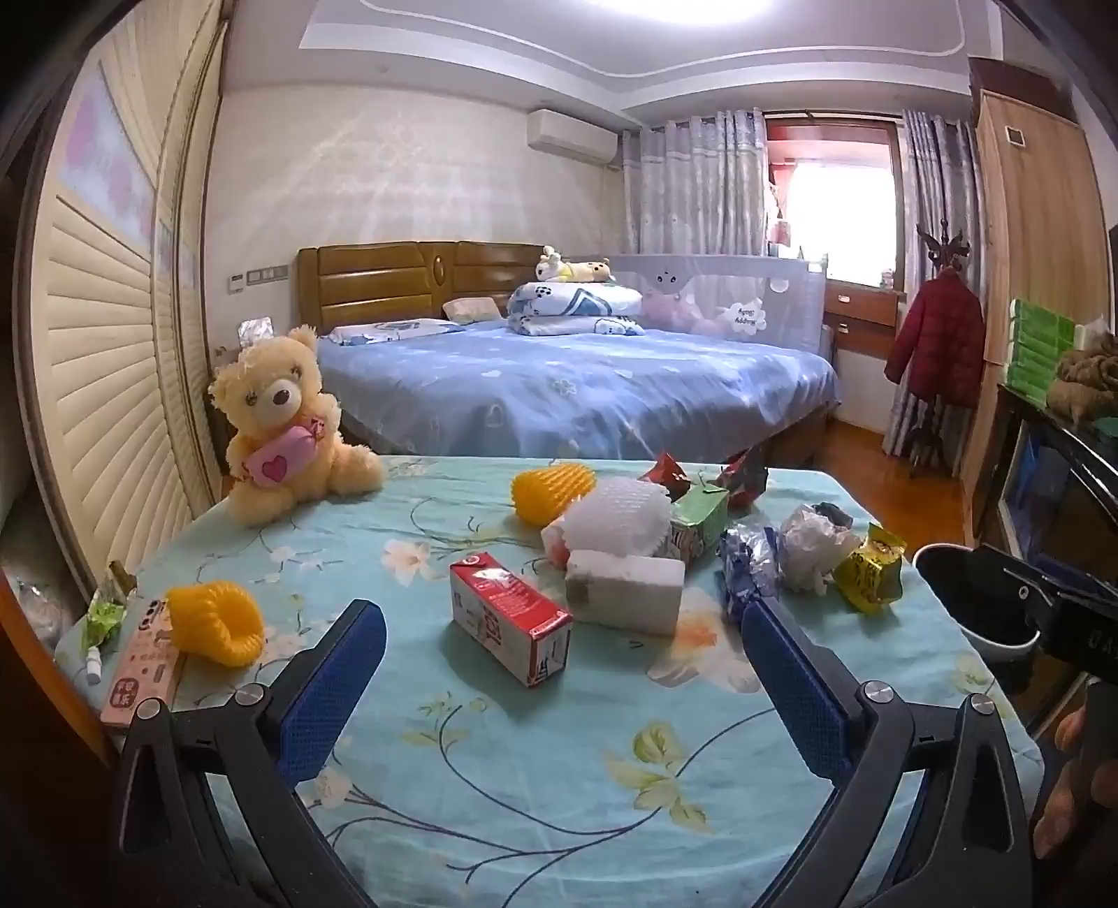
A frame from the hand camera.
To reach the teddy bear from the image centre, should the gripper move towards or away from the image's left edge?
towards
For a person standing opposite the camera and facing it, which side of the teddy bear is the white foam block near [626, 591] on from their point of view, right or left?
left
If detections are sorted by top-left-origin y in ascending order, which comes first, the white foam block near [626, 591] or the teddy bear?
the teddy bear
